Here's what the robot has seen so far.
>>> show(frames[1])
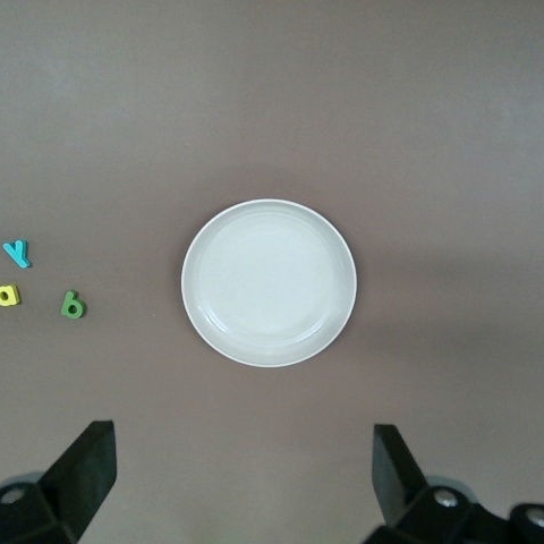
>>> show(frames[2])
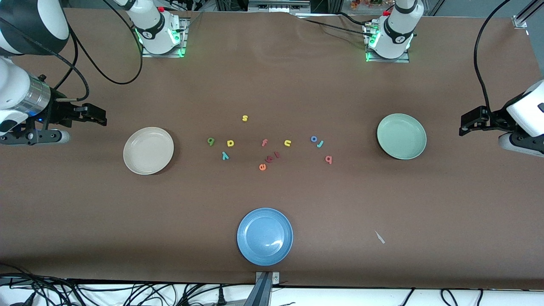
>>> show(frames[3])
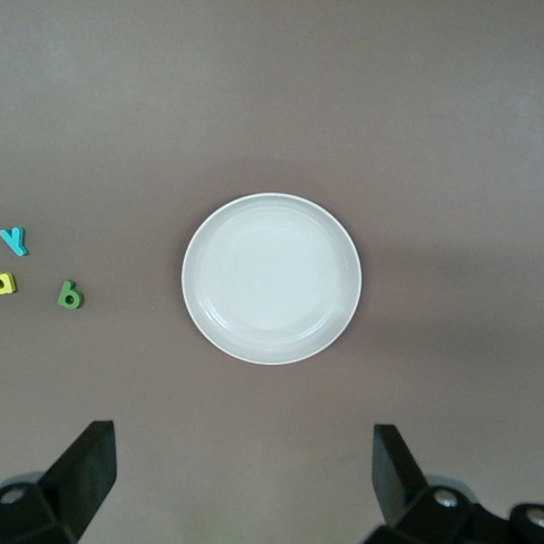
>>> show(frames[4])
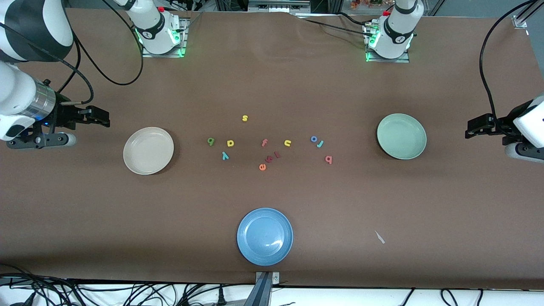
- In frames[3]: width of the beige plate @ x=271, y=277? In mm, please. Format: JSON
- {"estimate_mm": 200}
